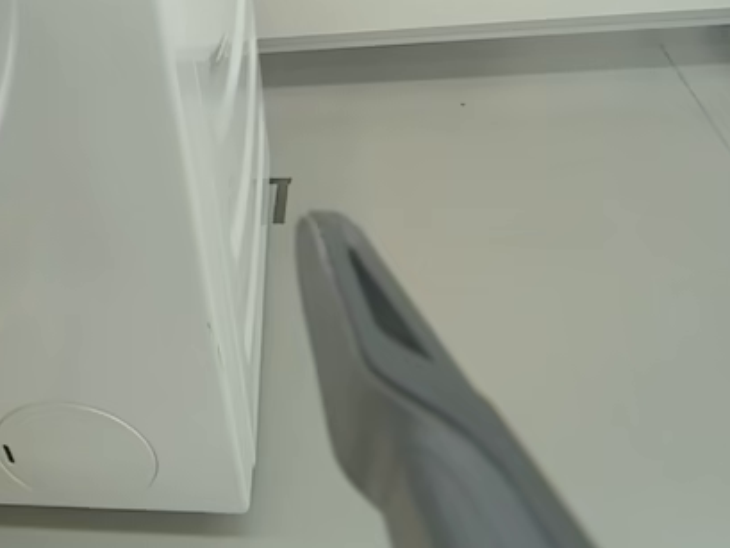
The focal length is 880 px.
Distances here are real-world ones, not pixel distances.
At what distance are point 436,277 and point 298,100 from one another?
30.0cm

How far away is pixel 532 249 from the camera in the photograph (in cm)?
78.1

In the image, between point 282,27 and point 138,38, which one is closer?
point 138,38

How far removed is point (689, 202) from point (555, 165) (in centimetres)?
10.7

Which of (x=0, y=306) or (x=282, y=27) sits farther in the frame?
(x=282, y=27)

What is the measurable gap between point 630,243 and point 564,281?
7.1 cm

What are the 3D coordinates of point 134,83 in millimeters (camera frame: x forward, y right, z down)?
(356, -92, -78)

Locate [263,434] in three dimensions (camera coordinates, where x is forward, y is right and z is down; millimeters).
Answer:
(630, -70, 109)

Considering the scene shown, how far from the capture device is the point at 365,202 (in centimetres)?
83.3

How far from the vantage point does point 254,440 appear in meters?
0.575

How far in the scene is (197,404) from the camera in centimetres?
49.1

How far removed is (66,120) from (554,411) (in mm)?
404

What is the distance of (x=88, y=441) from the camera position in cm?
50.7

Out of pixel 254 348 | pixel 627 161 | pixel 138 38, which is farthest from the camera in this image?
pixel 627 161

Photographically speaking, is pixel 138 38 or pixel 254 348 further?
pixel 254 348

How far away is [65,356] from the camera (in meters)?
0.462

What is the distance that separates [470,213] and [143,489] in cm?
39.9

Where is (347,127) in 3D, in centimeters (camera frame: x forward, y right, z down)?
(92.1, -1.8, -14.5)

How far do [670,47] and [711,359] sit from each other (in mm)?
459

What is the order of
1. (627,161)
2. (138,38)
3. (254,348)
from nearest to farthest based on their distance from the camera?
(138,38) → (254,348) → (627,161)

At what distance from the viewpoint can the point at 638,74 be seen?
99.6 cm

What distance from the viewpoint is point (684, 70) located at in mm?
996

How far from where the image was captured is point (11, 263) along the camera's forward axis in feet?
1.368
